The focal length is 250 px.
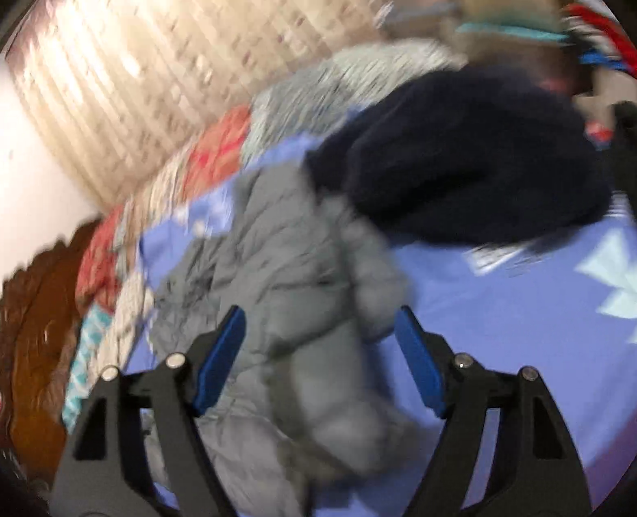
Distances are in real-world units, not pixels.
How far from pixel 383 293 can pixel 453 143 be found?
18.2 cm

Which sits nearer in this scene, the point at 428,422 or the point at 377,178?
the point at 428,422

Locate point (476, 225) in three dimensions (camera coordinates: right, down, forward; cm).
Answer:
(17.1, -3.5, 23.1)

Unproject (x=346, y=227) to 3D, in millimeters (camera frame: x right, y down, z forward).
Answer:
(37, -41, 322)

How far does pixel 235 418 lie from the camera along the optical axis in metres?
0.24

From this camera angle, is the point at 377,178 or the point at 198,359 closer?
the point at 198,359

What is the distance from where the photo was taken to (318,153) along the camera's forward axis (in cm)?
33.4

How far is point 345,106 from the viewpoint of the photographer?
50.2 cm

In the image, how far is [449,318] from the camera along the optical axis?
21.7 centimetres

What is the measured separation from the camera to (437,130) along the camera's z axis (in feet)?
0.72

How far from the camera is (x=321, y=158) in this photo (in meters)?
0.33

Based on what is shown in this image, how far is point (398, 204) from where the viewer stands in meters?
0.27

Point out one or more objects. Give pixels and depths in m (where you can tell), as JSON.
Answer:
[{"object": "dark navy garment", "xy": [470, 155], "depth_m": 0.209}, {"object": "carved wooden headboard", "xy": [35, 342]}]

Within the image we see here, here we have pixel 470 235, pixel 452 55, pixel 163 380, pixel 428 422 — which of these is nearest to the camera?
pixel 163 380

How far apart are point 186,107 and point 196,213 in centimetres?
82.9

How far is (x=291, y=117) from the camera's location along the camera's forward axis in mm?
542

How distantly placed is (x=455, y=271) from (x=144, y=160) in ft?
5.05

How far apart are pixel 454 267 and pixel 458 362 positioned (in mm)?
204
